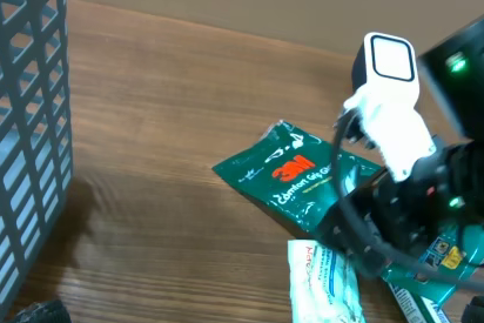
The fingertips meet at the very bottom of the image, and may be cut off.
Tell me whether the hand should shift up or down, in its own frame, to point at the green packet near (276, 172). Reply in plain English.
It's down.
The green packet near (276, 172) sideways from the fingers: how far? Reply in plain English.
About 0.3 inches right.
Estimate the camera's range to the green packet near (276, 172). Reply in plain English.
It's about 18.2 inches away.
